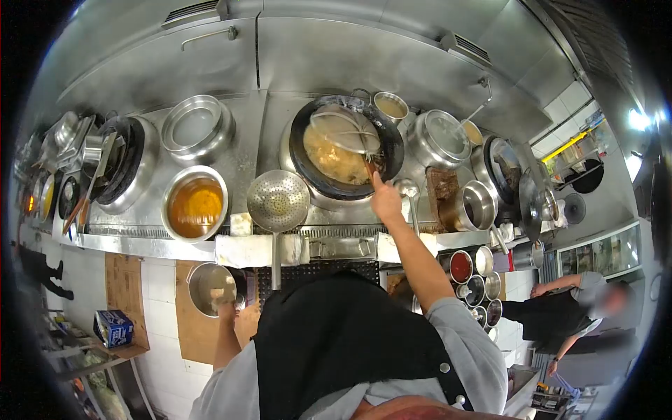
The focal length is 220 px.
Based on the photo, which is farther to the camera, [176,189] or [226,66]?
[226,66]

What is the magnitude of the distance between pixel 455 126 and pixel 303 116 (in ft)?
2.88

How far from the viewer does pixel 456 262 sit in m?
0.88

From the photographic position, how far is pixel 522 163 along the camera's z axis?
1450 millimetres

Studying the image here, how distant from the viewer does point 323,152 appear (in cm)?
79.0

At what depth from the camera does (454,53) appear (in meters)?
0.74

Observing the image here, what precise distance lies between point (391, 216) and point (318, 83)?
90.0 cm

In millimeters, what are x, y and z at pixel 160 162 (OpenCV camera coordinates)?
(-963, -265, 843)

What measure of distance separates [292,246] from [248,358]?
20.92 inches

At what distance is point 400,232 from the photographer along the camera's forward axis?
0.55 meters

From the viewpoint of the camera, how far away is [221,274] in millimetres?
978

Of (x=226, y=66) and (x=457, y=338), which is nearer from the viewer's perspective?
(x=457, y=338)

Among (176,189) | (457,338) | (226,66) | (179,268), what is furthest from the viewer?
(179,268)

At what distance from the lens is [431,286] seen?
18.34 inches

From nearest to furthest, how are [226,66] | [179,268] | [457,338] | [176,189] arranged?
[457,338] → [176,189] → [226,66] → [179,268]

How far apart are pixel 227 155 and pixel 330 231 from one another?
61.3cm

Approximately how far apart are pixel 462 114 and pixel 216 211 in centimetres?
145.6

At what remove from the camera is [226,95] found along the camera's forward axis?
3.278 ft

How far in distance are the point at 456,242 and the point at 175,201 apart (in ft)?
4.40

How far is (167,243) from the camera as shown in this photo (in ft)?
2.27

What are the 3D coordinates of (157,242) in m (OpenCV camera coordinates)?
(-0.773, 0.131, 0.663)

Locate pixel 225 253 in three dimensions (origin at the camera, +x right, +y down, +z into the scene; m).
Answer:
(-0.418, 0.154, 0.702)
